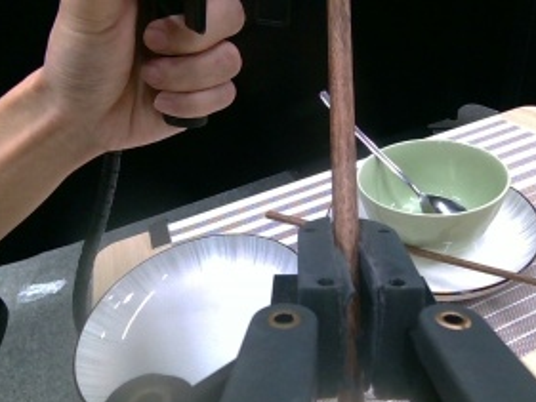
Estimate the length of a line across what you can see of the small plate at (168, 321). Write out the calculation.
Actual size ≈ 17.6 cm
Edge pixels: (78, 383), (284, 246)
Size in pixels = sqrt((284 - 78)^2 + (383 - 246)^2) = 247 px
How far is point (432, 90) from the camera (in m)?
1.597
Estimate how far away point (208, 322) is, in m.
0.330
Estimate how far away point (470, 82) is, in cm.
165.1
